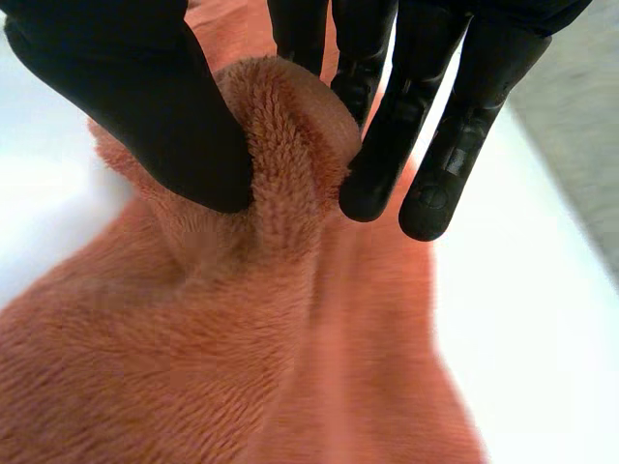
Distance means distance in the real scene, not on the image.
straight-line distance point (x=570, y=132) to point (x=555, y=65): 0.118 metres
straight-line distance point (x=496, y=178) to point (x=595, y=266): 0.194 metres
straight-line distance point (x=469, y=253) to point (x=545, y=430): 0.138 metres
